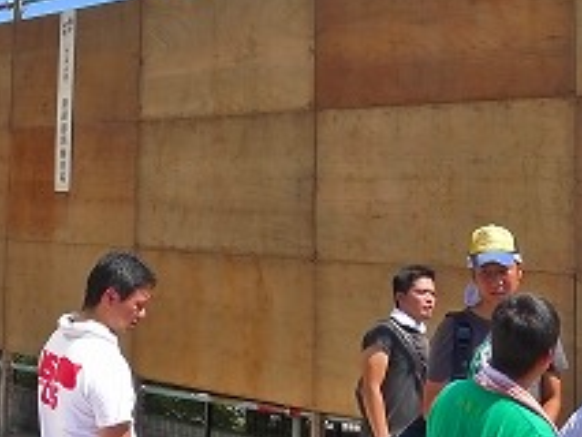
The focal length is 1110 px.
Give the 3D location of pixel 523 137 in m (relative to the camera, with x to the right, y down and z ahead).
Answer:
(1.26, -0.44, 5.97)

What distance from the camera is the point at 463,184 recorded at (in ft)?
20.5

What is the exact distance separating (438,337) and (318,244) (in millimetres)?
2516

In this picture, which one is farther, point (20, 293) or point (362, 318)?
point (20, 293)

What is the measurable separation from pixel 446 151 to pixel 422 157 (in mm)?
178

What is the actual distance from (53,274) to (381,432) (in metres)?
4.80

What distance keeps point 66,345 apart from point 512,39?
3.18 m

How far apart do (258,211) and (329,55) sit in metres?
1.17

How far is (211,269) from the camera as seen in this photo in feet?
25.4

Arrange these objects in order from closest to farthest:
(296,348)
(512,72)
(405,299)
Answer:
(405,299)
(512,72)
(296,348)

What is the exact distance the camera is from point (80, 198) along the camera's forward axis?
883cm

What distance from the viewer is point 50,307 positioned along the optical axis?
907cm

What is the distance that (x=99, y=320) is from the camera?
4004 millimetres

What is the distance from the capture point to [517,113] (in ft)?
19.7

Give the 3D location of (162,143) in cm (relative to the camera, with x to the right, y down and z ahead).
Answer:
(-93, -55, 815)

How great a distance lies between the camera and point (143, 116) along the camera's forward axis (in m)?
8.28

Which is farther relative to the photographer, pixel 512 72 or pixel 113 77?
pixel 113 77

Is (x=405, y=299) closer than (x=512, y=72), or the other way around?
(x=405, y=299)

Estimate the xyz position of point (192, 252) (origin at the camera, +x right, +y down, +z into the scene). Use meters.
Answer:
(-0.68, 0.23, 7.90)

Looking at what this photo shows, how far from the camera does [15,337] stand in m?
9.47

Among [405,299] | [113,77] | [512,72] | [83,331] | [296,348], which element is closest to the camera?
[83,331]

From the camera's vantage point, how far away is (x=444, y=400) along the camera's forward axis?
310 cm

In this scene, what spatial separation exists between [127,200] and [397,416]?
387cm
